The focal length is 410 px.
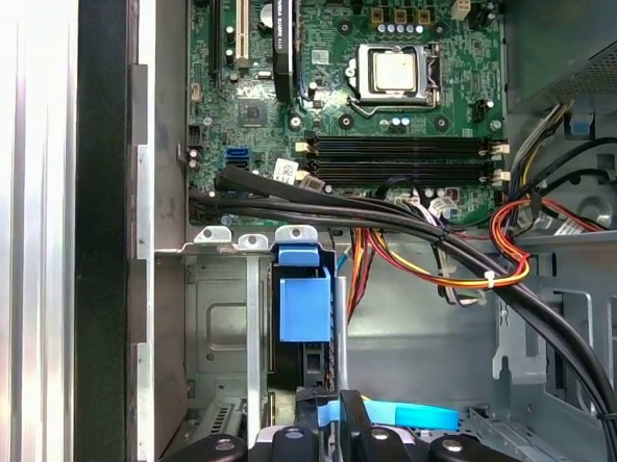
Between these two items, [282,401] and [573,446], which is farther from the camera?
[573,446]

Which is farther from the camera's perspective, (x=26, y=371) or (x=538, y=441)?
(x=26, y=371)

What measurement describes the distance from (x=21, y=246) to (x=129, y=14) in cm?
24.1

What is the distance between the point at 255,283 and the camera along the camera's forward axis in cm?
17.2

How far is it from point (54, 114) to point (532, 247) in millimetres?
374

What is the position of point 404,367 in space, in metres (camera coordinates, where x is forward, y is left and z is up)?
(0.325, -0.077, -0.109)

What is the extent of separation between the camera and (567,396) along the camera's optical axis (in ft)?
1.029

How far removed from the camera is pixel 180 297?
0.985ft

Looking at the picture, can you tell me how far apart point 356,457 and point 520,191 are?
26.3 centimetres

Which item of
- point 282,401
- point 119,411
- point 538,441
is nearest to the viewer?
point 119,411

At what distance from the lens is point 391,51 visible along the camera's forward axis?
32.3cm

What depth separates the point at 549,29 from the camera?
28.5 cm

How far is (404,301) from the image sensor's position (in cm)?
32.9

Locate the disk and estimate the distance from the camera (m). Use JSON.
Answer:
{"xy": [302, 307], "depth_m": 0.168}

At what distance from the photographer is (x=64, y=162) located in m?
0.322

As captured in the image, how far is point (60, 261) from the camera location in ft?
1.038

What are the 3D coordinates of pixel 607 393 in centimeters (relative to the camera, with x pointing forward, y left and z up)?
(19.7, -14.6, -8.0)

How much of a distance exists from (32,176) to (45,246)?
0.183 feet
